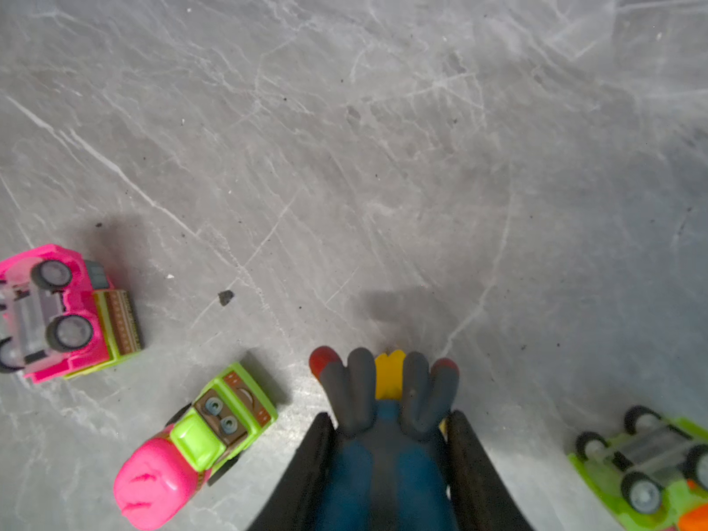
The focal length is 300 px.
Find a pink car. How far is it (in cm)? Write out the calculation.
Position in the image: (67, 314)
Endpoints: (38, 248), (70, 377)
Size in pixels = sqrt((70 - 38)**2 + (377 - 248)**2) = 133 px
Physical size ~ 4.9 cm
Depth = focal length * physical size / size in pixels = 300 * 4.9 / 133 = 11.1 cm
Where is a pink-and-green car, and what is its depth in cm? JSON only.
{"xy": [182, 460], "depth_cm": 10.5}
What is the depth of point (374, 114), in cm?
13.7
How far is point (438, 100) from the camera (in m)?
0.135
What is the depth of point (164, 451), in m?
0.105
